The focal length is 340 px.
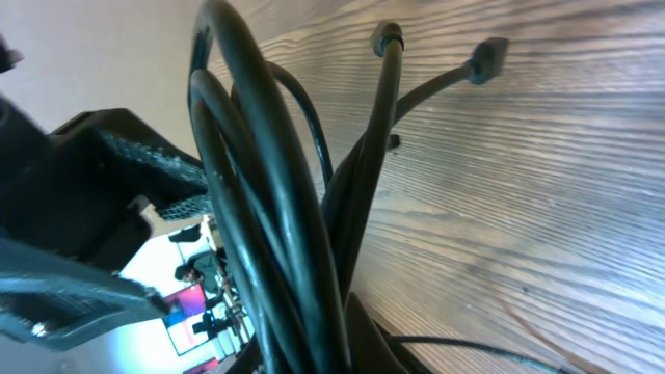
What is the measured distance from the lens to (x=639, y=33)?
5.30 inches

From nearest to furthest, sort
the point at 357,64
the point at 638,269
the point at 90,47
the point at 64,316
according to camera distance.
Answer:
the point at 64,316 → the point at 638,269 → the point at 357,64 → the point at 90,47

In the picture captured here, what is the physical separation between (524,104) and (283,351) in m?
0.183

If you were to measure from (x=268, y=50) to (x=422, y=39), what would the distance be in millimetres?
278

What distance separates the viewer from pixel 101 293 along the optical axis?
0.112m

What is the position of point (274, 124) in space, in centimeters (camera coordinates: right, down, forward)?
(-1.0, -1.1, 5.9)

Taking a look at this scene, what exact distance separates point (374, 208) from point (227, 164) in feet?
0.943

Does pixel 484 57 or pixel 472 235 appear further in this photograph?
pixel 472 235

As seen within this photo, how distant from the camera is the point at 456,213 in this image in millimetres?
251

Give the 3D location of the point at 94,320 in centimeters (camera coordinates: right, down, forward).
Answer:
(-9.2, 5.3, 13.1)

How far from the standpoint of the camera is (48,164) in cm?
14.5

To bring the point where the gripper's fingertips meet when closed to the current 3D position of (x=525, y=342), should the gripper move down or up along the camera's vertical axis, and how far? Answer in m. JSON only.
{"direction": "down", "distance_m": 0.075}

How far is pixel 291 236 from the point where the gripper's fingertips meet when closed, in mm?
46

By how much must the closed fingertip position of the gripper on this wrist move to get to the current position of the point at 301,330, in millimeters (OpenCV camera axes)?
(-5, -9, -36)

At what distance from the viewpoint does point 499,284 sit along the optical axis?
0.237 meters

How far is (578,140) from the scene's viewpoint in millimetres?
165

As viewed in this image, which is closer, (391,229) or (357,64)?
(357,64)

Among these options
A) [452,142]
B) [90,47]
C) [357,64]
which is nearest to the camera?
[452,142]

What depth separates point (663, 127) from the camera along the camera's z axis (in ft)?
0.451

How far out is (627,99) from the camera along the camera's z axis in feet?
0.473

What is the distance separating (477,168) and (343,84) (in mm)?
158

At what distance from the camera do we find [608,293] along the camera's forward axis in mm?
176

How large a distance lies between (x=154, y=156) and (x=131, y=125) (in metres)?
0.024

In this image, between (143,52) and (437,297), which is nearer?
(437,297)

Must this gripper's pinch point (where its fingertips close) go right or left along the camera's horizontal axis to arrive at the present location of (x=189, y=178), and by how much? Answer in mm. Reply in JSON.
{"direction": "left", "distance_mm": 62}

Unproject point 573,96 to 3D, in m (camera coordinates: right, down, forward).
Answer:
(0.118, -0.043, 0.161)

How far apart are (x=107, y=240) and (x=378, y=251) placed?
0.864ft
